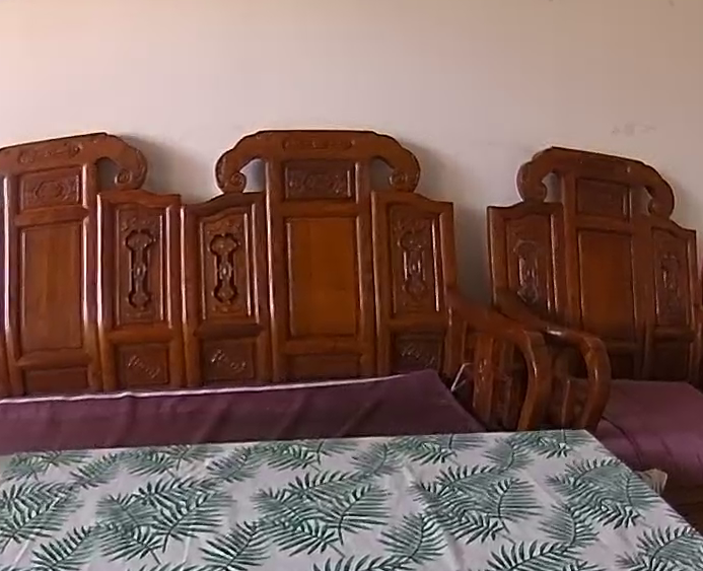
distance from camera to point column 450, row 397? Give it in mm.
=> 1439 millimetres, roughly.
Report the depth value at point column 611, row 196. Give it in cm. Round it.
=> Looks like 171 centimetres.
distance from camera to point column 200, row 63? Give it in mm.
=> Roughly 1568 millimetres.
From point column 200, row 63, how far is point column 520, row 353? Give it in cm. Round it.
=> About 109 centimetres, straight-line.
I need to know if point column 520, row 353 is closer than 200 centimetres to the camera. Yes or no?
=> yes
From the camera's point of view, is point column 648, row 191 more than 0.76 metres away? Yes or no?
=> yes
